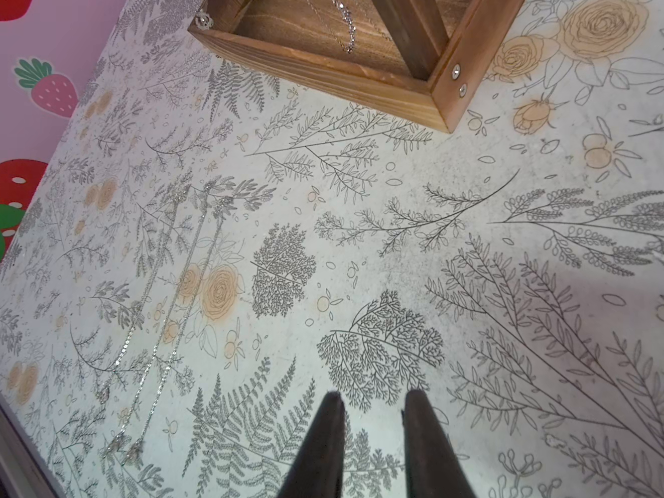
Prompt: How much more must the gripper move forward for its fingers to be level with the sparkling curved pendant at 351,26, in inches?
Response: 9.9 in.

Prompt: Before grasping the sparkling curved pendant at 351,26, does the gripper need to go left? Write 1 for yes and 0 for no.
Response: 1

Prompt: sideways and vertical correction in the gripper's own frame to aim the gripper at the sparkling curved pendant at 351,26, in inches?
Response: Left 0.7 in / up 3.8 in.

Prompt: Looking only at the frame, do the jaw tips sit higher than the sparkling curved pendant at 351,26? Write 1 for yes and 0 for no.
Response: 0.

